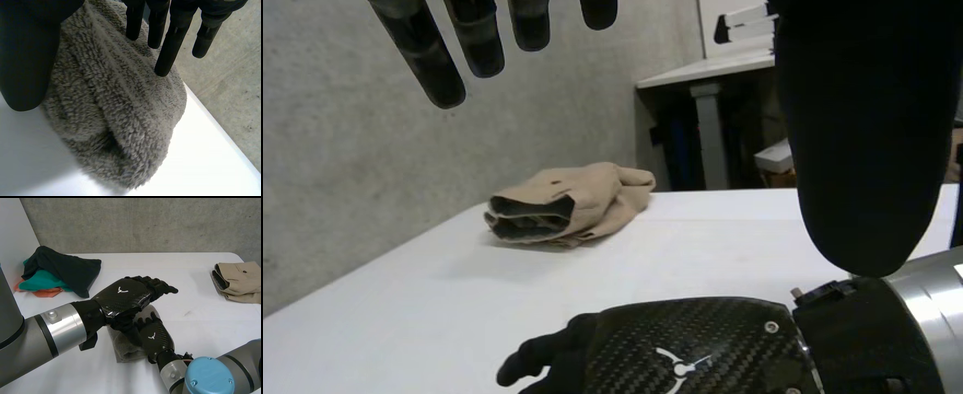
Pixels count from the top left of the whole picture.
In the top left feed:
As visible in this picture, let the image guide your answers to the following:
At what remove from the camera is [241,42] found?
62.2cm

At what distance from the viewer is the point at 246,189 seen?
11.71 inches

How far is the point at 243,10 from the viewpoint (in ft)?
2.051

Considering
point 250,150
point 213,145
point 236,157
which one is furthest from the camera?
point 250,150

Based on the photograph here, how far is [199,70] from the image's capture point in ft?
2.313

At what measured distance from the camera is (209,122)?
0.495 meters

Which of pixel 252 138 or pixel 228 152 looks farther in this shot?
pixel 252 138

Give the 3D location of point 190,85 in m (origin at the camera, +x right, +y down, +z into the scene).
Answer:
(0.279, -0.052, 0.722)

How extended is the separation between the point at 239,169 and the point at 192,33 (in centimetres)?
58.7

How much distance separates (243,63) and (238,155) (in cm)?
35.0

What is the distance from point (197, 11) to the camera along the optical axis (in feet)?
2.372

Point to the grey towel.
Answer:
[122,123]

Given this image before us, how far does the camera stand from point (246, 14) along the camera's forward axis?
2.031 feet

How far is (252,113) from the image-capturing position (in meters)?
0.588

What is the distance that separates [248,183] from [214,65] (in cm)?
47.5

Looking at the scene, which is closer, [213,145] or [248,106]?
[213,145]

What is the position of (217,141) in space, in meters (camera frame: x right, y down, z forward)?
(0.221, 0.111, 0.399)

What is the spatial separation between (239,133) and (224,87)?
0.604 ft
